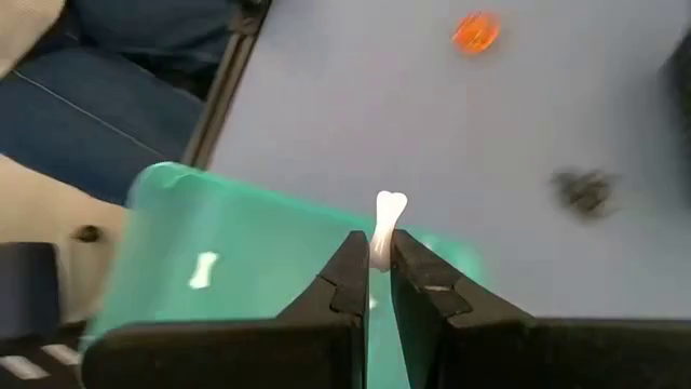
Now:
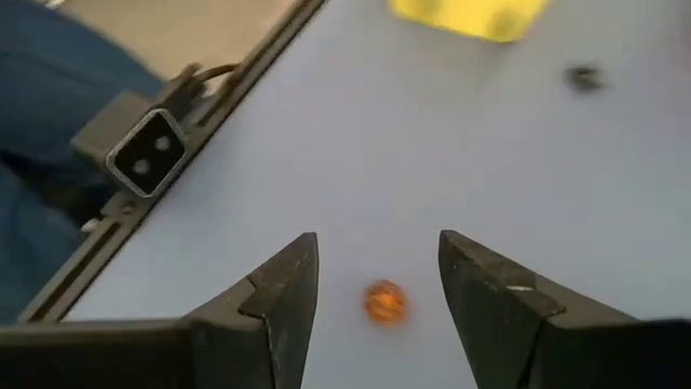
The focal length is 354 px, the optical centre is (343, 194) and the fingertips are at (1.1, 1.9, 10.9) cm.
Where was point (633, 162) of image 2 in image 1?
out of view
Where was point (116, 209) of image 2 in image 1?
[239, 22]
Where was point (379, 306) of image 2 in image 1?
[469, 42]
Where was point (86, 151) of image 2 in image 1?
out of view
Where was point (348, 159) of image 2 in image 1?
out of view
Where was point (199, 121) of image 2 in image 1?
out of view
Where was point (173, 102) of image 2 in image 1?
out of view
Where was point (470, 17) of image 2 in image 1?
out of view
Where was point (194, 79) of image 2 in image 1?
out of view
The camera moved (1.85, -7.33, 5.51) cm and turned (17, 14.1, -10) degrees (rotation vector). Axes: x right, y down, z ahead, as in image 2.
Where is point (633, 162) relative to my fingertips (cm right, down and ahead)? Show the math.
Same point in image 1: out of view, so can't triangulate
Depth by eye ≈ 24.8 cm
Right of the camera ≈ 20.6 cm
Down from the camera ≈ -2.2 cm
Offset = (right, down, depth) − fingertips = (20.6, -2.2, 24.8) − (1.1, 1.9, 10.9) = (19.5, -4.1, 13.9) cm
Is that point where the fingertips would close? no
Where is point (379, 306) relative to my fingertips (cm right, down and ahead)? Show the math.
Same point in image 1: (469, 42)
Lens distortion: small
Corrected for the turn = (469, 42) rotated by (-17, -14.1, 10) degrees = (384, 174)
Disparity in y = 174 − 306 = -132 px
Pixels from centre = 174 − 194 = -20 px
Depth = (focal length × move down − pixels from centre × move ahead) / disparity = (354 × (-7.33) − (-20) × 5.51) / (-132) = (-2594.82 − (-110.2)) / (-132) = -2484.62 / (-132) = 18.8 cm
Right of the camera = (x − centre x) × depth / focal length = (379 − 343) × 18.8 / 354 = 1.9 cm
Down from the camera = (y − centre y) × depth / focal length = (306 − 194) × 18.8 / 354 = 5.9 cm
Offset = (right, down, depth) − fingertips = (1.9, 5.9, 18.8) − (1.1, 1.9, 10.9) = (0.8, 4.0, 7.9) cm
Is that point where the fingertips would close? no
